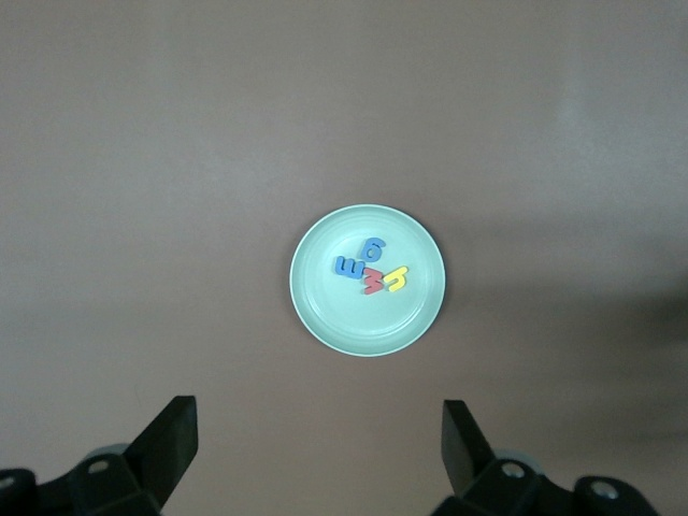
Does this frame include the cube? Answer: No
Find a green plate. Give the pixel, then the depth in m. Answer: (321,312), 0.57 m
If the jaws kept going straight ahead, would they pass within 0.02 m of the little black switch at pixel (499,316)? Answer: I can't spot any little black switch.
